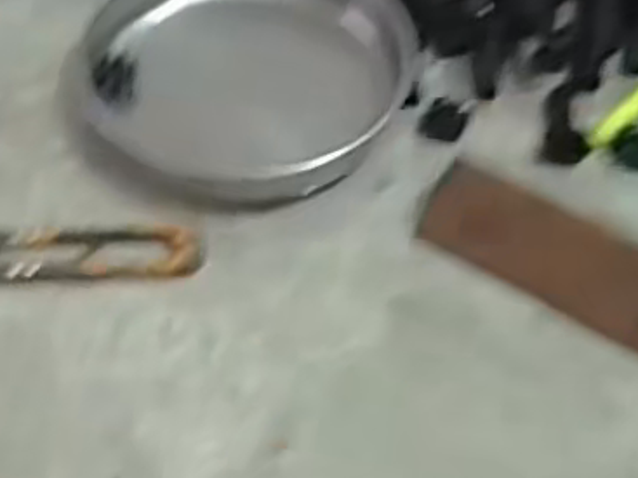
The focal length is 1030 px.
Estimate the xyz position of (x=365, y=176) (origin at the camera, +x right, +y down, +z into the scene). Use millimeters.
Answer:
(18, -27, 452)

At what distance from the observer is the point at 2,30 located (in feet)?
1.60

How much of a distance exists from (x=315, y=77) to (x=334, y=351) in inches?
5.27

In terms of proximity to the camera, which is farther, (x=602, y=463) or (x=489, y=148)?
(x=489, y=148)

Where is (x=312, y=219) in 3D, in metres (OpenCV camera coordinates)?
(-0.004, -0.008, 0.434)

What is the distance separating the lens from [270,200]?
17.30 inches

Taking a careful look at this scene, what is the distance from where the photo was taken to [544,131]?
47.5 centimetres

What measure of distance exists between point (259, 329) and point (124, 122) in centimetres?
11.9

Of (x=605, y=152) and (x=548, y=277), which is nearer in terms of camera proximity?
(x=548, y=277)

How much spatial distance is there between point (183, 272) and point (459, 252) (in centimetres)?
10.9

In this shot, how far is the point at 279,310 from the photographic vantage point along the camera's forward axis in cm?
40.5

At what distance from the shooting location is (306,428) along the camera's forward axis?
1.252 feet

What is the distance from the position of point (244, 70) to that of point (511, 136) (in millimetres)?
118

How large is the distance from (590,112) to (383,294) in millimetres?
132

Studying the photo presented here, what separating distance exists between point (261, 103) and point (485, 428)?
0.17 m

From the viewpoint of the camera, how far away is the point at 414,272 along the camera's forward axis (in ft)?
1.39

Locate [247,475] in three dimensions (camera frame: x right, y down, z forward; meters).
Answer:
(-0.026, 0.082, 0.368)

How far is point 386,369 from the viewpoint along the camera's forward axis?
0.40m

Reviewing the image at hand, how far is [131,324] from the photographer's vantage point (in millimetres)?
394

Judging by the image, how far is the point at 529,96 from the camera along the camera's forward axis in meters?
0.48
